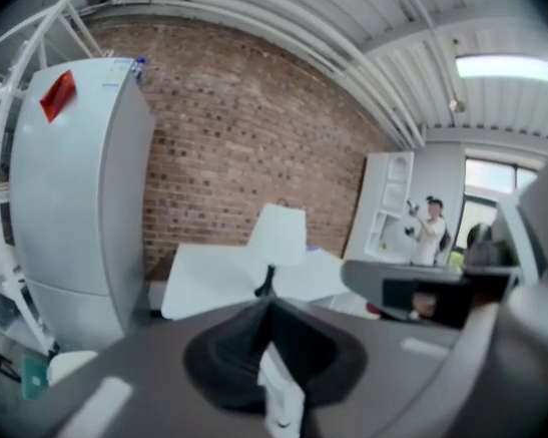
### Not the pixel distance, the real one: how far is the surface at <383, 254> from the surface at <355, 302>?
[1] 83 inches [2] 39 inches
2

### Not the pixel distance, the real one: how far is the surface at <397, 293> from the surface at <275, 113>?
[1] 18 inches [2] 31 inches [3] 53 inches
3

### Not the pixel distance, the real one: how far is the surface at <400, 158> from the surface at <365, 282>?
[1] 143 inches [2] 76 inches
2

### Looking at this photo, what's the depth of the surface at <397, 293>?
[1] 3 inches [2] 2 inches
1

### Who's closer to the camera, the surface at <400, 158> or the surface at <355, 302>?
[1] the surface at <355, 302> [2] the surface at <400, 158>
1

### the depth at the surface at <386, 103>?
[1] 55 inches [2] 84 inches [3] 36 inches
1

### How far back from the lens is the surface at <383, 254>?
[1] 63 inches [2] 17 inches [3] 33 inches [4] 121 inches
1

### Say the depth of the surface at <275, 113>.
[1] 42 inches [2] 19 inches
1

